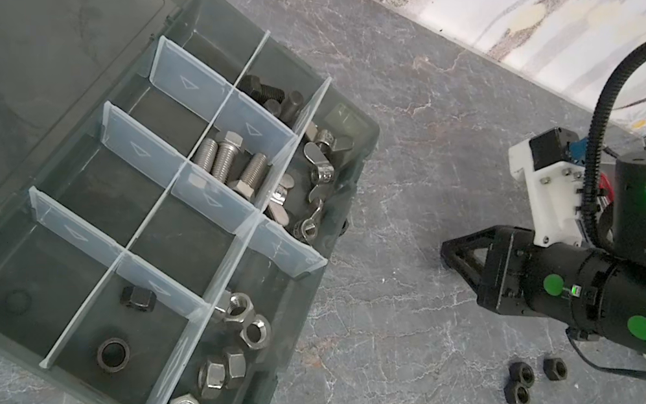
<question>Pixel (153,223): less than 5.6 inches from camera?</question>
<answer>no</answer>
<question>From the camera, how far is pixel (289,122)?</question>
<answer>15.1 inches</answer>
<question>Give me the range from the camera to pixel (181,231).</question>
<answer>12.9 inches</answer>
<question>How far away from the viewer does pixel (6,56) sit?</question>
<answer>11.8 inches</answer>
